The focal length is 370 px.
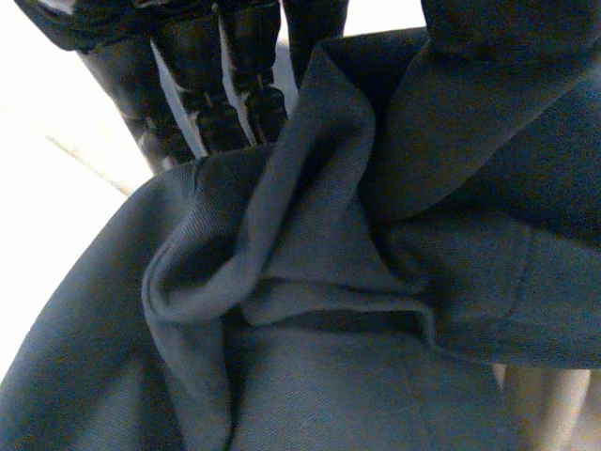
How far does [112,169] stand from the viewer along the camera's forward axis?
47.1cm

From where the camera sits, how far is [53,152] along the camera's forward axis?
1.383 feet

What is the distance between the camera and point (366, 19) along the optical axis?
0.47 meters

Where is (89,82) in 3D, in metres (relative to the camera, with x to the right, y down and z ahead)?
(-0.256, -0.177, 0.441)

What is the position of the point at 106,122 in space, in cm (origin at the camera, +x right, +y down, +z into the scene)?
(-24.2, -13.2, 45.5)

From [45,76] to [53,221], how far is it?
187 millimetres

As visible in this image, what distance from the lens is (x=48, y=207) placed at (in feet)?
1.25

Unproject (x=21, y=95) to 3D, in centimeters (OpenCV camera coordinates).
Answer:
(-33.3, -15.8, 43.3)

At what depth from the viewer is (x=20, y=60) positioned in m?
0.42

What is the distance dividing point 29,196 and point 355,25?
1.400 feet

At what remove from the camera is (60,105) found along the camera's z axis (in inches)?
17.42

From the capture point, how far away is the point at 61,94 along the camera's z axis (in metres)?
0.44

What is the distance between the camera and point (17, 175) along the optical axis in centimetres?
38.2

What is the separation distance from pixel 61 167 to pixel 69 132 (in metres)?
0.07

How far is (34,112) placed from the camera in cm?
44.0

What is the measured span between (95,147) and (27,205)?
118 millimetres

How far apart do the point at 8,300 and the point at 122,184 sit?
0.18 metres
